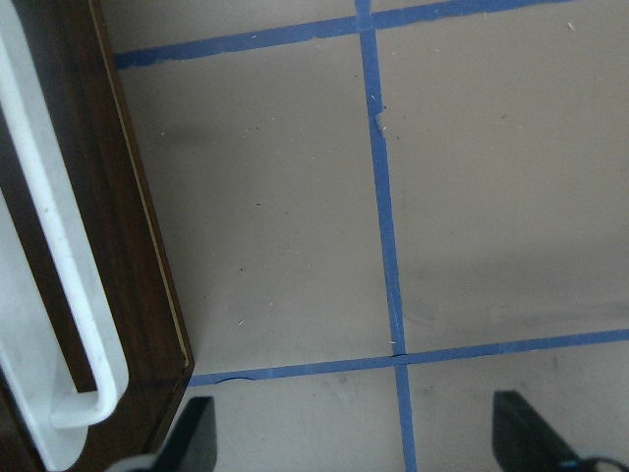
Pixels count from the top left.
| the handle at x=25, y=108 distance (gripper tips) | 141 millimetres |
